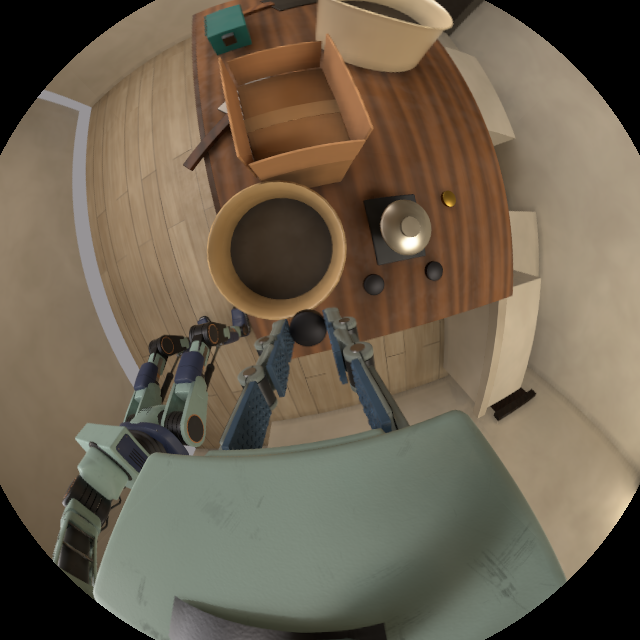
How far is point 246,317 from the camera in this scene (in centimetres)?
122.2

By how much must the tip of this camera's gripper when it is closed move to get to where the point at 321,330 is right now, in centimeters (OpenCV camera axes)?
(1.1, -0.5, 1.2)

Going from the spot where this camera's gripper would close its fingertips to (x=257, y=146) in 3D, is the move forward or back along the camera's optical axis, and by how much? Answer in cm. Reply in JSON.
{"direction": "forward", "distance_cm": 4.2}

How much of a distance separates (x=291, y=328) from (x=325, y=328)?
28mm

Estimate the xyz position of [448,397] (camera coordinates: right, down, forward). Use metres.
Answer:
(0.917, 0.553, 1.293)

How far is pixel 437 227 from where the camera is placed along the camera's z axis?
0.38 m

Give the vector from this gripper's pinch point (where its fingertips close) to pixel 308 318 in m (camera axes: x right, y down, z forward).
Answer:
(0.000, -0.015, 0.008)

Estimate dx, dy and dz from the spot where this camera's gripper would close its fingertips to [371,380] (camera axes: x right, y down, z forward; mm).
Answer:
(31, 12, -83)

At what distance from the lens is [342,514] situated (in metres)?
0.03

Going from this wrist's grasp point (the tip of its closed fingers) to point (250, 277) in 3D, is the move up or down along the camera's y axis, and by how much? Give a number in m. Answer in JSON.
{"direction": "up", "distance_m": 0.084}

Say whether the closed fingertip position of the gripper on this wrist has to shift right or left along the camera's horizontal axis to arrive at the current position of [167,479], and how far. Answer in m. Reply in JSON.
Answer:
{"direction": "left", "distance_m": 0.030}

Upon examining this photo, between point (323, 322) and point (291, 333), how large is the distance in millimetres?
29

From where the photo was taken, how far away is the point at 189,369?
59.9 centimetres

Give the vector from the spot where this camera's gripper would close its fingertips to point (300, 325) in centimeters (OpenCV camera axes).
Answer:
(-0.7, -0.9, 1.0)

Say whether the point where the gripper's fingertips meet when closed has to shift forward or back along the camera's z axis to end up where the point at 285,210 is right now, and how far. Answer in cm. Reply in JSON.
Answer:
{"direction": "forward", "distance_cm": 13.8}

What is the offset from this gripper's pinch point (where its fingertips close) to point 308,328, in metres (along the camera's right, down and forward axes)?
(0.000, -0.006, 0.011)

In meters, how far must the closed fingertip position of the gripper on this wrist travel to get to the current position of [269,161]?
0.18

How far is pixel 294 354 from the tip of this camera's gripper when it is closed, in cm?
30.6

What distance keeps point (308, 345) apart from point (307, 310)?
3.1 centimetres

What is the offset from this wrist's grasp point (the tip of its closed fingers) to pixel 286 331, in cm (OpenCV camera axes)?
(-1.7, -0.4, 0.1)
